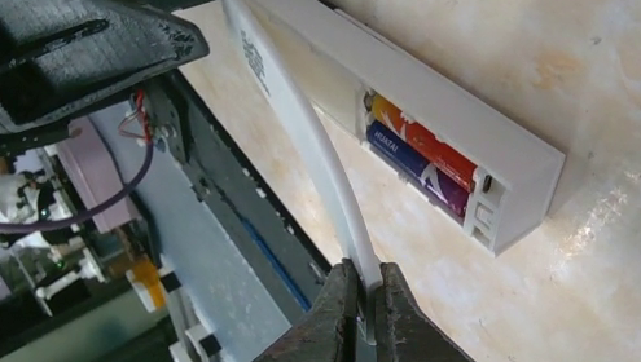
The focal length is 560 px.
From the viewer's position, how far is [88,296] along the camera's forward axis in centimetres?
438.9

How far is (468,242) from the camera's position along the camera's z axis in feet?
0.66

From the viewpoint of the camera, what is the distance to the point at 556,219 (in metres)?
0.16

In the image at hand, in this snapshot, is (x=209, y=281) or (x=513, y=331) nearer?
(x=513, y=331)

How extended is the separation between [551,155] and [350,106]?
0.221ft

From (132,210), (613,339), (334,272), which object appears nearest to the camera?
(334,272)

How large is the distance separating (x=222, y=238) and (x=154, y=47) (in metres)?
0.31

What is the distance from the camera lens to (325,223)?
30.8cm

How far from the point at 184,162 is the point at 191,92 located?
7.8 centimetres

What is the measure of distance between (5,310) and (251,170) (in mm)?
4777

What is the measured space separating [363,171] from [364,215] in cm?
2.7

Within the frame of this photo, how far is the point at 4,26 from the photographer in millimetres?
217

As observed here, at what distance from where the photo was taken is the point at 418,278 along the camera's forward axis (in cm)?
24.5

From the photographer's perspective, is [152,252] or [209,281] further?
[152,252]

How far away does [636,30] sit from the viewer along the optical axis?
112 mm

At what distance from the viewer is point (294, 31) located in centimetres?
19.2

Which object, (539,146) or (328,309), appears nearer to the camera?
(328,309)

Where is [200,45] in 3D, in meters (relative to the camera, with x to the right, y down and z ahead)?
(-0.044, -0.050, 0.216)

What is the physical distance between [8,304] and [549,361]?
4.96 metres

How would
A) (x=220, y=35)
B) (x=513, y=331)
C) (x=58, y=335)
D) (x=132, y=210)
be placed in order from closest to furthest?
(x=513, y=331)
(x=220, y=35)
(x=132, y=210)
(x=58, y=335)

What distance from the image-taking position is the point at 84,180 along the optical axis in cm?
85.7

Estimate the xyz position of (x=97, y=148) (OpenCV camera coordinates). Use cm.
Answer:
(-31.9, -4.7, 85.4)

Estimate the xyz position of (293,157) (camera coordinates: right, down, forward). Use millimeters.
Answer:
(-14, -13, 304)
